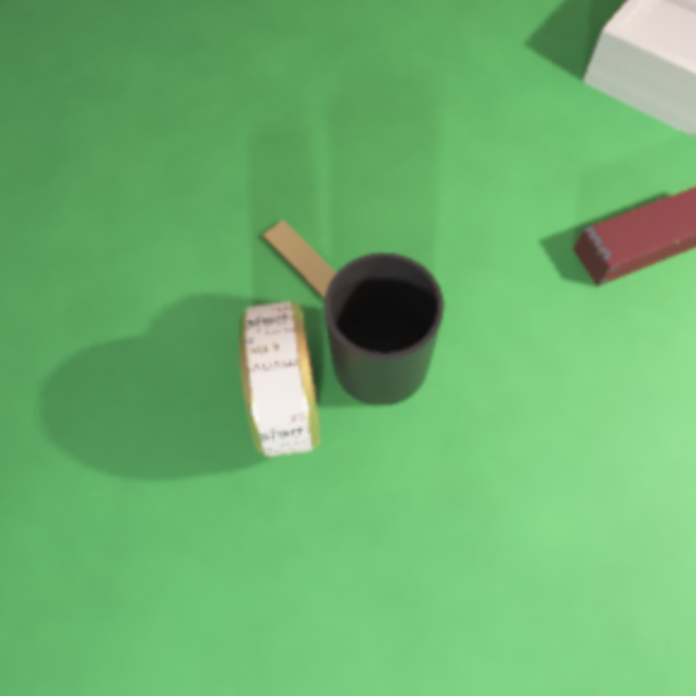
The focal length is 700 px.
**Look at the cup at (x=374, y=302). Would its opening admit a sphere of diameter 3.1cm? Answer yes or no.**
Yes.

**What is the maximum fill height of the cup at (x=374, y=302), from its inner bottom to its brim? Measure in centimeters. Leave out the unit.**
7.4

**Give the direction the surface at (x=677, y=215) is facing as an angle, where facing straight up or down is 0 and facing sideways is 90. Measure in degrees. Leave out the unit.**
0

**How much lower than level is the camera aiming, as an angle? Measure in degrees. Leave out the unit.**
67

